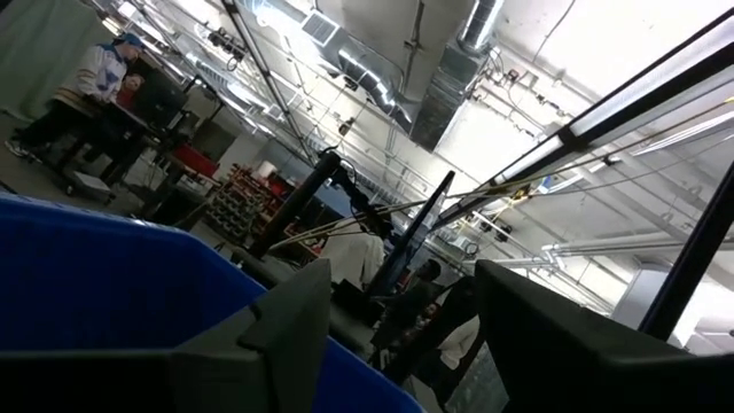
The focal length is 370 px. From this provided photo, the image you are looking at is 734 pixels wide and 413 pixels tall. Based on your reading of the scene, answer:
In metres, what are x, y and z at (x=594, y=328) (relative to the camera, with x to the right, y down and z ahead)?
(0.040, 0.021, 0.065)

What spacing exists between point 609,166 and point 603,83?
0.91 m

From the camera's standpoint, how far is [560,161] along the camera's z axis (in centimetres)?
226.4

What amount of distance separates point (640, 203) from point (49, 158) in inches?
225.64

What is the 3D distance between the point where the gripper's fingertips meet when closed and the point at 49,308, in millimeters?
411

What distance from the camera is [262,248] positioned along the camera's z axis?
1.11 m

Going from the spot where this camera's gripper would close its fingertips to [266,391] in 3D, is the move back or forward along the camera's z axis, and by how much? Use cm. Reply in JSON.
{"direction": "back", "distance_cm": 5.1}

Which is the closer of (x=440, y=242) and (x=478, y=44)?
(x=478, y=44)

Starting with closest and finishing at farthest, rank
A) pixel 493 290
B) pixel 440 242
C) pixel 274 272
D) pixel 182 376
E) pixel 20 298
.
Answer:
pixel 182 376, pixel 493 290, pixel 20 298, pixel 274 272, pixel 440 242

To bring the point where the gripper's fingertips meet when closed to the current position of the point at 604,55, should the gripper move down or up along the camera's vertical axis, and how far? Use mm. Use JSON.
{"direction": "up", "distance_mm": 1013}

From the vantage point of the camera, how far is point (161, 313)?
51.0cm

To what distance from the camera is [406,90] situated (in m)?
4.17

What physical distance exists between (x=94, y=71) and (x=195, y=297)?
423.7cm

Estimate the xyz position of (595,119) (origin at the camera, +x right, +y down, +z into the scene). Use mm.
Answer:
(1143, -457, 1865)

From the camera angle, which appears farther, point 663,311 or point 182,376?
point 663,311

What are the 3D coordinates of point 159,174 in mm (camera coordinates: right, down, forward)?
(-2660, -443, 4661)

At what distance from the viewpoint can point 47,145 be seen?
3788 mm

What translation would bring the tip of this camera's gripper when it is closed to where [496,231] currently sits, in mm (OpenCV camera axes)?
(1808, 287, 5254)

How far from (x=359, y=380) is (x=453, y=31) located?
3.12 metres

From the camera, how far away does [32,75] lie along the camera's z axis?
436.9cm

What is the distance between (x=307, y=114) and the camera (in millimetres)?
5771

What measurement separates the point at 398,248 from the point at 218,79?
216.78 inches

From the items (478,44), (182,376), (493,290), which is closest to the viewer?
(182,376)

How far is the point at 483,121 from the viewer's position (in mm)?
3557

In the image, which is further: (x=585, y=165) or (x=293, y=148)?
(x=293, y=148)

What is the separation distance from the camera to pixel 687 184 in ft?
9.18

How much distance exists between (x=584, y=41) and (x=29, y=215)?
2884 millimetres
